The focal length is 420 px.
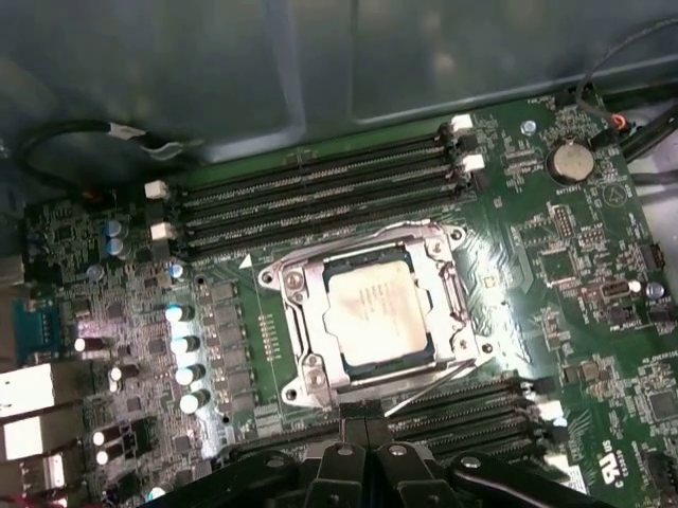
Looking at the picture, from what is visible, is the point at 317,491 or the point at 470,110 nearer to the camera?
the point at 317,491

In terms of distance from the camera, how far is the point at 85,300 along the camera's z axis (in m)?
0.200

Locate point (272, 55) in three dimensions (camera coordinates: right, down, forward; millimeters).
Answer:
(-23, -72, 148)

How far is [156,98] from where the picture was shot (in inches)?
6.21

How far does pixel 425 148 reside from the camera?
211mm

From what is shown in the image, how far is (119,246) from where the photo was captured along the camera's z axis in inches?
7.76

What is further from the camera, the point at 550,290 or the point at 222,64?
the point at 550,290

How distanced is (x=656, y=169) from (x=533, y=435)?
16.2 centimetres

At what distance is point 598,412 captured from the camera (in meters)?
0.193

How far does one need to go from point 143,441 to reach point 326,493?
5.31 inches

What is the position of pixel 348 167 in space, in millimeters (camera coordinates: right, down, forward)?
(6, -46, 211)

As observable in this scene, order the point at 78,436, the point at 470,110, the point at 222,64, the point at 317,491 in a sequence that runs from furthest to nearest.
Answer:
the point at 470,110 → the point at 78,436 → the point at 222,64 → the point at 317,491

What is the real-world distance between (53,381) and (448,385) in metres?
0.168

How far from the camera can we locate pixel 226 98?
0.167 metres

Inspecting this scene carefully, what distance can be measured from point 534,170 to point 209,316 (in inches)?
6.95

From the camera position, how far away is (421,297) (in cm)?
19.5

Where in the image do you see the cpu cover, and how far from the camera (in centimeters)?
[308,323], 19.4 centimeters

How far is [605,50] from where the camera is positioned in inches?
7.59
